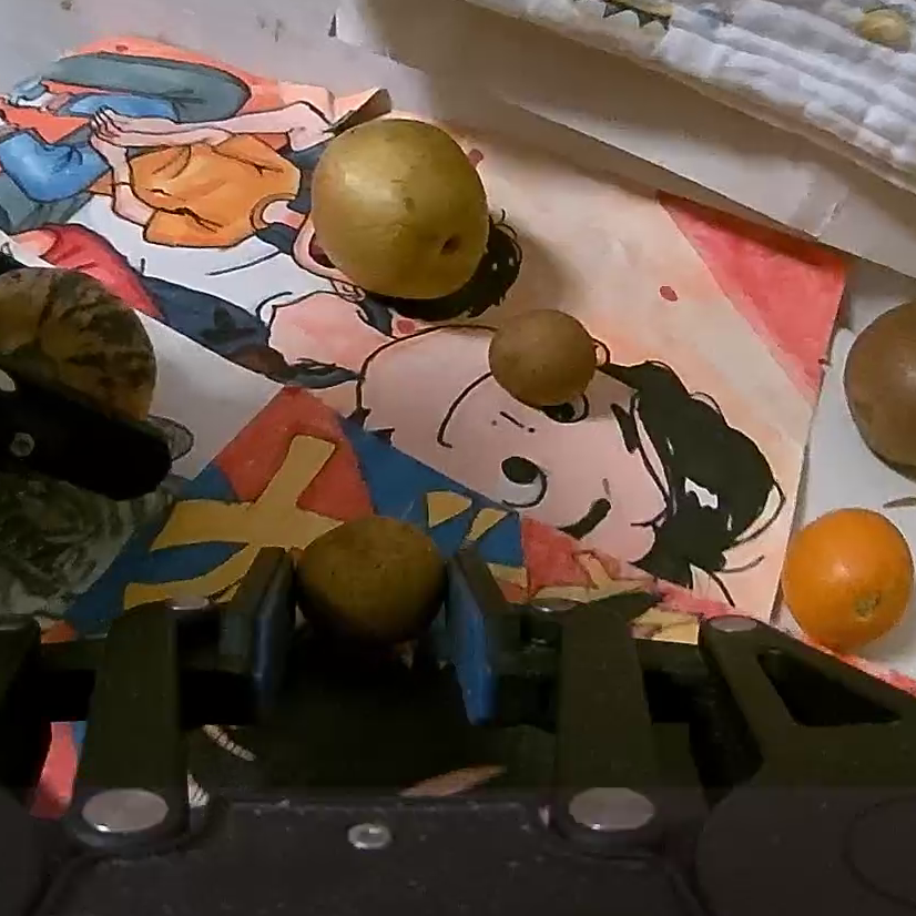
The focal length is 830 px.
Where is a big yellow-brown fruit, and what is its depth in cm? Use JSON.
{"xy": [400, 210], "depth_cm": 23.0}
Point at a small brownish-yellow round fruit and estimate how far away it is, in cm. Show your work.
Location: (541, 355)
Opposite edges: (489, 358), (598, 358)
Apparent size = 598 − 489 = 109 px
Real size ≈ 3.0 cm
Distance = focal length × real size / apparent size = 830 × 3.0 / 109 = 22.8 cm
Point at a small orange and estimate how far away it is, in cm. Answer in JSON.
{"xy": [850, 566], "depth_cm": 16.0}
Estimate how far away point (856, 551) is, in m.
0.161
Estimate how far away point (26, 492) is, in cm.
19.3
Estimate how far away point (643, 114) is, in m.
0.262
